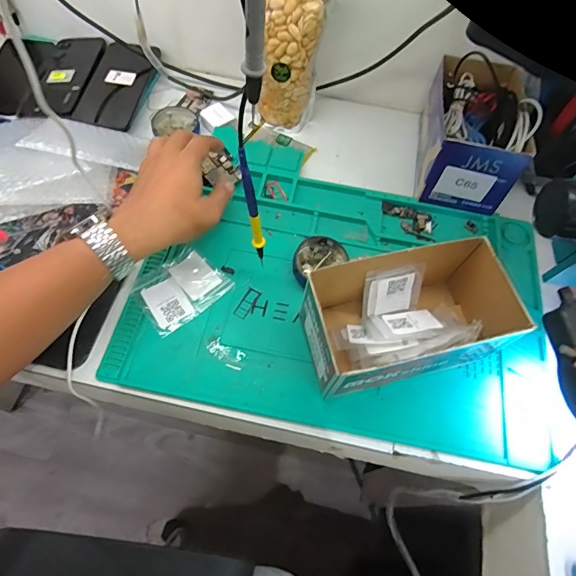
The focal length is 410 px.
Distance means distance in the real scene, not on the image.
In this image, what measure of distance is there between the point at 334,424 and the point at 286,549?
2.690 feet

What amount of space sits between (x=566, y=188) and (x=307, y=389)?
0.279m

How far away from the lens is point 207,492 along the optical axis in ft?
3.462

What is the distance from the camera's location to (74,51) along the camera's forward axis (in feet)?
1.964

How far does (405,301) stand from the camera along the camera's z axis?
430 mm

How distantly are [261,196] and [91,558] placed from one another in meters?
0.437

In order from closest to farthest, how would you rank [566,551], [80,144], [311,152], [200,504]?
[566,551] < [80,144] < [311,152] < [200,504]

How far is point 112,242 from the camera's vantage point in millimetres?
364

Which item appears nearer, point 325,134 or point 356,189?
point 356,189

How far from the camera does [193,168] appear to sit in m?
0.408

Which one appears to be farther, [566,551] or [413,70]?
[413,70]

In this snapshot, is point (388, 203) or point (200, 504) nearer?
point (388, 203)

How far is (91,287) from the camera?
0.369m

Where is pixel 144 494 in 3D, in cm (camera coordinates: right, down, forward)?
(-36.1, 52.2, 103.4)

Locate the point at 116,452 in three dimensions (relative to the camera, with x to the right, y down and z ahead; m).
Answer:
(-0.452, 0.433, 1.079)

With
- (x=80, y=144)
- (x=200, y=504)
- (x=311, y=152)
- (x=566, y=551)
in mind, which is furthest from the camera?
(x=200, y=504)

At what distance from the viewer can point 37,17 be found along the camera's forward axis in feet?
1.972

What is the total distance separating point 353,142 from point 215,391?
395 millimetres

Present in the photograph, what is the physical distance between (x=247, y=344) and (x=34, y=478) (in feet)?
3.167

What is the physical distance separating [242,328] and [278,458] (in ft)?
2.513

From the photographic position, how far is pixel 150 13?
55.9cm

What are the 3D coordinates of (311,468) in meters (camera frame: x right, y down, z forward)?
(0.063, 0.475, 1.077)

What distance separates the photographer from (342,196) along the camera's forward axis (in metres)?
0.527
